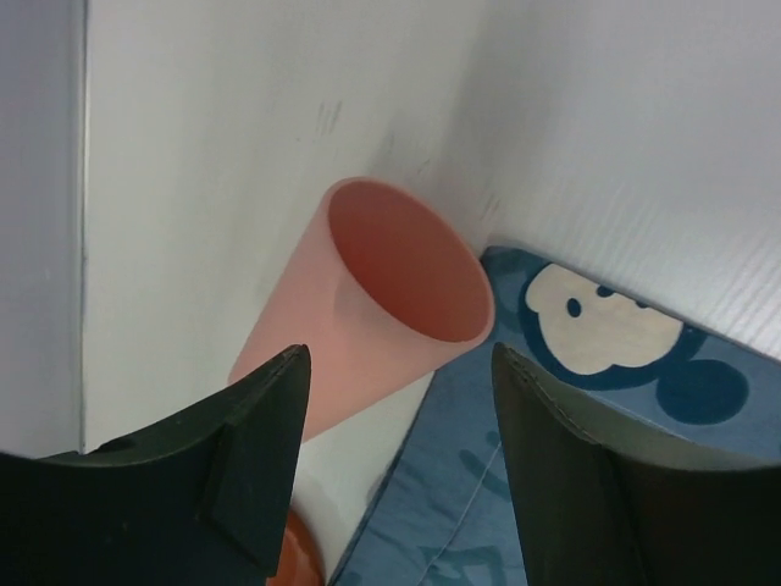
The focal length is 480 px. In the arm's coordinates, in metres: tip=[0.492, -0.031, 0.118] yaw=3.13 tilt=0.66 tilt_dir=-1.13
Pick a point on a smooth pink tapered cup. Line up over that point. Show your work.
Smooth pink tapered cup: pixel (367, 307)
Where the gripper would land: (464, 281)
Error right in the image ~ -0.016 m
Error up in the image ~ 0.011 m (as if seen from straight overhead; perspective puts the point's pixel below the landing spot)
Image right, in the arm's axes = (cos(yaw), sin(yaw)) = (cos(3.13), sin(3.13)) = (-1.000, 0.012)
Image up, in the arm's axes = (-sin(yaw), cos(yaw)) = (-0.012, -1.000)
Move = error right * image right + error up * image up = -0.016 * (-1.000, 0.012) + 0.011 * (-0.012, -1.000) = (0.016, -0.011) m
Goal = tip + move = (0.492, -0.031) + (0.016, -0.011) = (0.508, -0.042) m
Length of the move = sqrt(0.016**2 + (-0.011)**2) = 0.019 m
Lined up already (within 0.02 m)? 0.019 < 0.02, so yes
